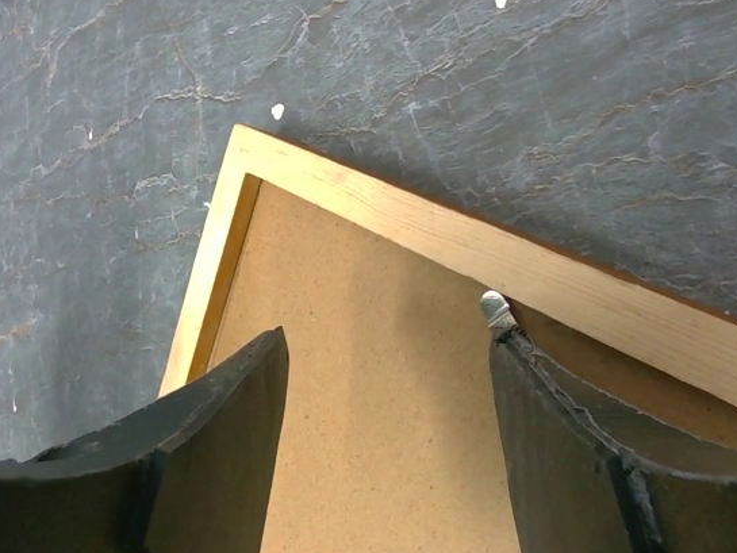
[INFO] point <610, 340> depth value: 0.126 m.
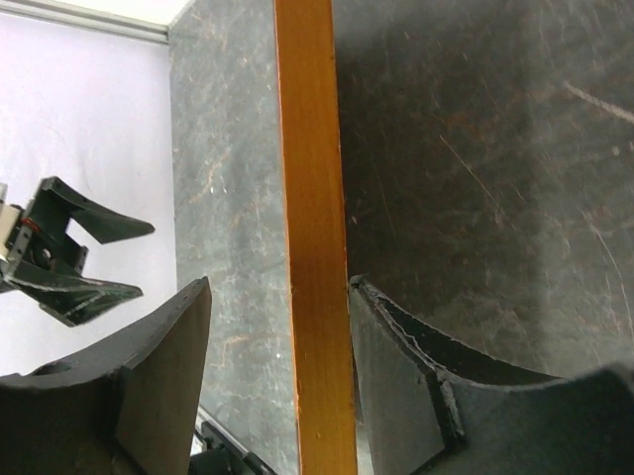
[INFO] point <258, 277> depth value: 0.568 m.
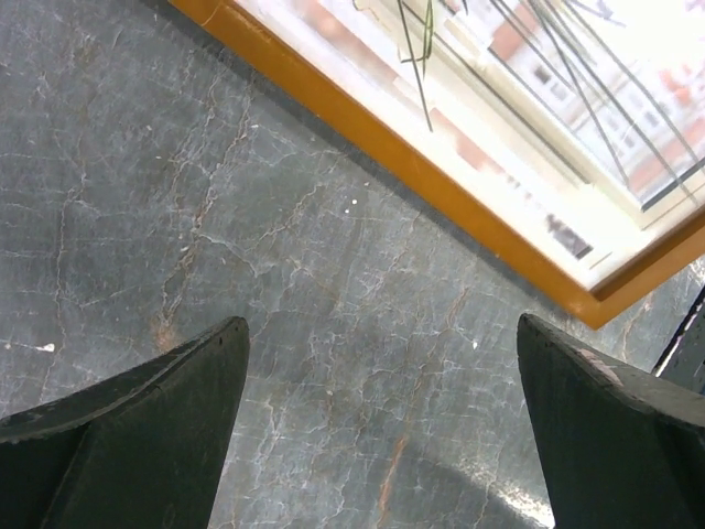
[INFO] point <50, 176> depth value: 0.252 m.
